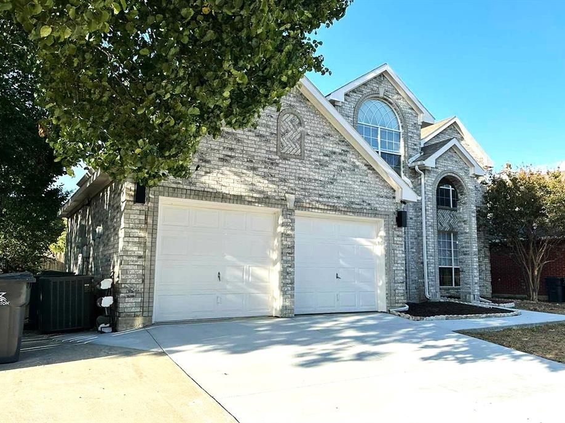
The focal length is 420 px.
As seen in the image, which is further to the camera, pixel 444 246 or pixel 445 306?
pixel 444 246

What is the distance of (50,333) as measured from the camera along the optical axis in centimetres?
774

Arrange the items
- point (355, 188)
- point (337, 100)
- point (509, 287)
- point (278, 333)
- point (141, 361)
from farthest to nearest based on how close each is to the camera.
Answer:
point (509, 287)
point (337, 100)
point (355, 188)
point (278, 333)
point (141, 361)

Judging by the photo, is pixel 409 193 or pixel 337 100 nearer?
pixel 409 193

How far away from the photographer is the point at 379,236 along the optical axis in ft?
37.3

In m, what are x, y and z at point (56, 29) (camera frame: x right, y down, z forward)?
(-2.37, -1.91, 4.45)

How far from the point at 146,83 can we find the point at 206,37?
1224mm

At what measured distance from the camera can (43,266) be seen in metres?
19.7

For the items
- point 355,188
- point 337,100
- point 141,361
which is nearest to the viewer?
point 141,361

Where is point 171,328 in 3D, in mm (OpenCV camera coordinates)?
(-2069, 2187, 7860)

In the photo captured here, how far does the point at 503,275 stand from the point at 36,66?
21.0 metres

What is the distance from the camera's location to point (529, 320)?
1040cm

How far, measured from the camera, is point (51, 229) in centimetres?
1548

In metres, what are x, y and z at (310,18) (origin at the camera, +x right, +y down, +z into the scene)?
(0.42, -2.84, 6.16)

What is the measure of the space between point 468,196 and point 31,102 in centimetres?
1483

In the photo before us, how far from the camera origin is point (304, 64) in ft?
20.8

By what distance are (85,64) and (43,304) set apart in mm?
4578

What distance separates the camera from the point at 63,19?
14.7 ft

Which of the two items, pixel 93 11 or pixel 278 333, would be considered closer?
pixel 93 11

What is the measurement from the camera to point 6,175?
12.1m

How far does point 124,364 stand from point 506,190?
16.3 metres

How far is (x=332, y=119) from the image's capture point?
10.8m

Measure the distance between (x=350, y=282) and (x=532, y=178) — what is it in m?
10.7
